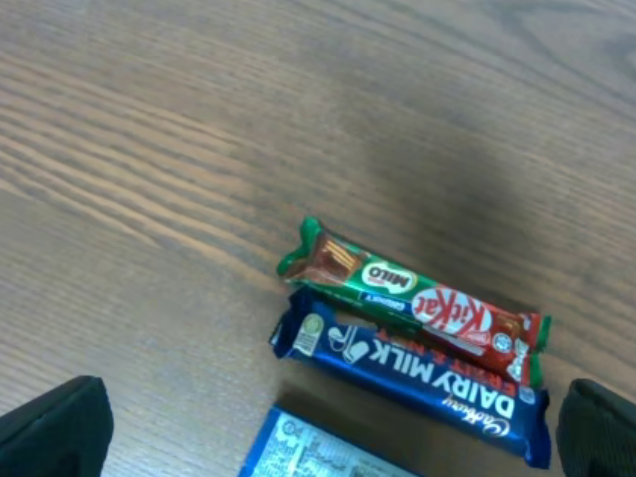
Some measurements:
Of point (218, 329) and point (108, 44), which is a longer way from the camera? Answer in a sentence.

Point (108, 44) is deeper.

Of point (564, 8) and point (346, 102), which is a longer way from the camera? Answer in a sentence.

Point (564, 8) is deeper.

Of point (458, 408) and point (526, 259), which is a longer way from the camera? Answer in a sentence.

Point (526, 259) is deeper.

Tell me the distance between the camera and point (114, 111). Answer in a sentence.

It's roughly 29.2cm from the lens.

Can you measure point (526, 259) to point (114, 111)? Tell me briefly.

~25.5cm

